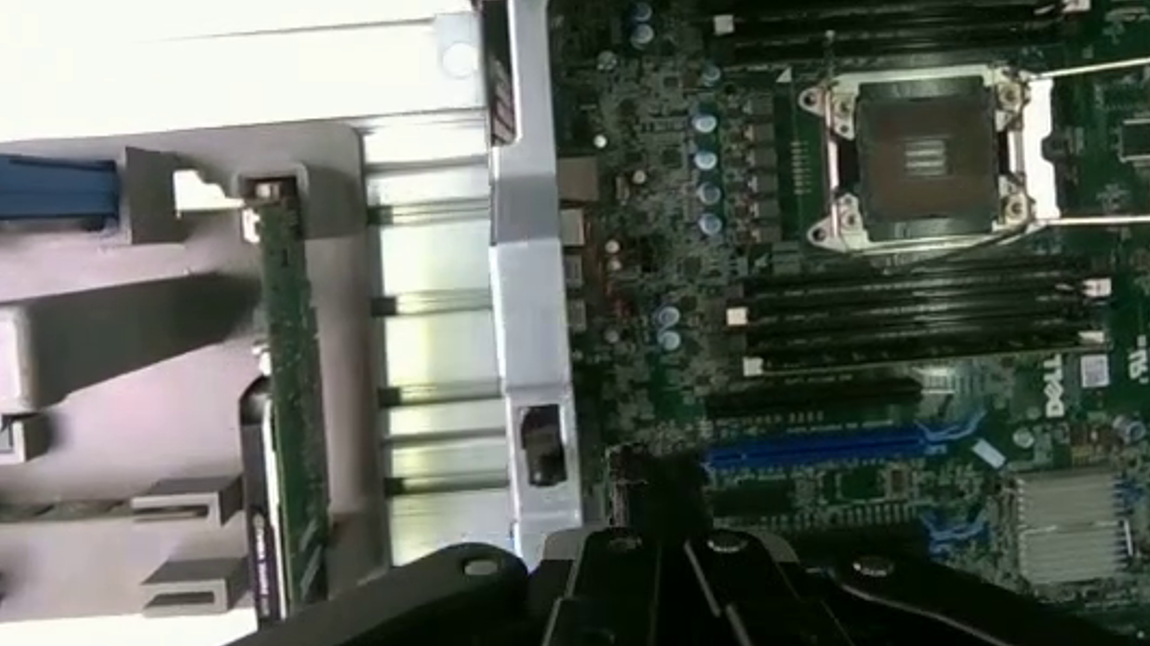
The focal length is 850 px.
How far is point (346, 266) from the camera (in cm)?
36.8
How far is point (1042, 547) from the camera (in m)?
0.358
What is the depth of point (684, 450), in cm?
35.7
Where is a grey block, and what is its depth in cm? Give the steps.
Pixel: (184, 586)
Opposite edges: (194, 560), (194, 614)
Apparent size = 614 - 560 = 54 px
Physical size ~ 2.2 cm
Depth = focal length * physical size / apparent size = 850 * 2.2 / 54 = 34.6 cm
